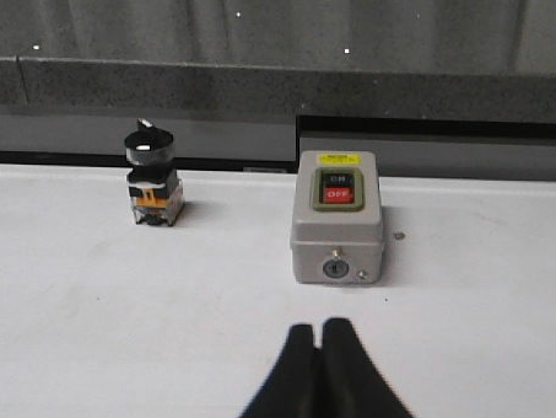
<question>the spot at pixel (127, 391) further than 20 cm from cam
Reply YES or NO.</question>
<answer>YES.</answer>
<question>How far from the camera would you say the spot at pixel (497, 84) is?</question>
<answer>Roughly 45 cm.</answer>
<question>Between the spot at pixel (346, 414) and the spot at pixel (462, 193), what's closest to the camera?</question>
<answer>The spot at pixel (346, 414).</answer>
<question>Could you figure out which of the spot at pixel (346, 417) and the spot at pixel (3, 110) is farther away?</question>
<answer>The spot at pixel (3, 110).</answer>
